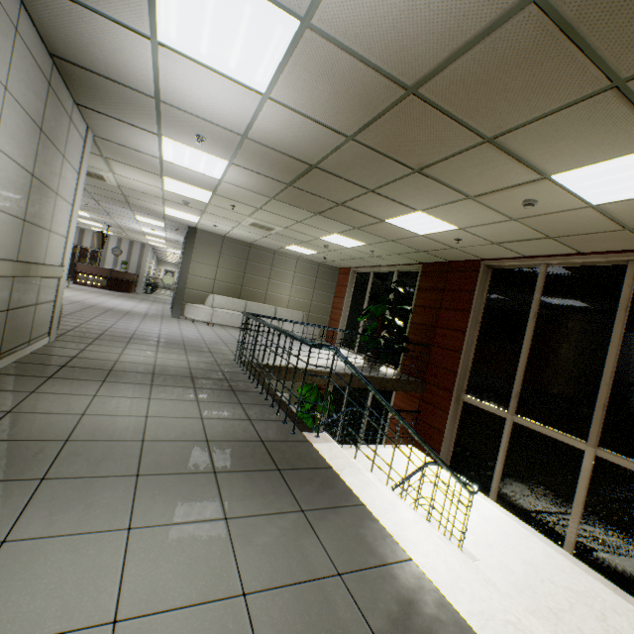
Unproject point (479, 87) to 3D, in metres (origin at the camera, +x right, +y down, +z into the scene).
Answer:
(1.28, -1.81, 2.50)

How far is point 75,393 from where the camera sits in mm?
3188

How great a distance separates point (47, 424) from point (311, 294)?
442 inches

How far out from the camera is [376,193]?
16.4 feet

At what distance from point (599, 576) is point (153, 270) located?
112ft

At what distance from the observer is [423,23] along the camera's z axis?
2070 mm

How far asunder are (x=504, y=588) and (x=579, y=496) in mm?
2301

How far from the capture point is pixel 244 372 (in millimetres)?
5441

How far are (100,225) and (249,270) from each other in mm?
9776

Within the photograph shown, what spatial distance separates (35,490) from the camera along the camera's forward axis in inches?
70.2

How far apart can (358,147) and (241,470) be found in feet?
11.8

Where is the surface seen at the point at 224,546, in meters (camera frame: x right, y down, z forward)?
(-0.49, 1.21, 1.67)

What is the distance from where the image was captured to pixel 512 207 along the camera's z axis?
4484 millimetres

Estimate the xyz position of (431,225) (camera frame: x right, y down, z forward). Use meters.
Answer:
(2.14, -1.71, 5.93)

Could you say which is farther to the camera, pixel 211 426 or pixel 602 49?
pixel 211 426

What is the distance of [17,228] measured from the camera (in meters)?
3.26

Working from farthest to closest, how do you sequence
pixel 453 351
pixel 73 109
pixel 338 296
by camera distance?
1. pixel 338 296
2. pixel 453 351
3. pixel 73 109

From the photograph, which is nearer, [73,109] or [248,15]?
[248,15]

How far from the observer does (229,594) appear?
141 cm

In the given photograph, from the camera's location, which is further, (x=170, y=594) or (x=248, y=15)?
(x=248, y=15)

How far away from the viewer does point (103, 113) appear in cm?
423

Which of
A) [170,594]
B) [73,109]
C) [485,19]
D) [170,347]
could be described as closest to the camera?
[170,594]

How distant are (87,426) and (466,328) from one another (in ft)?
24.5
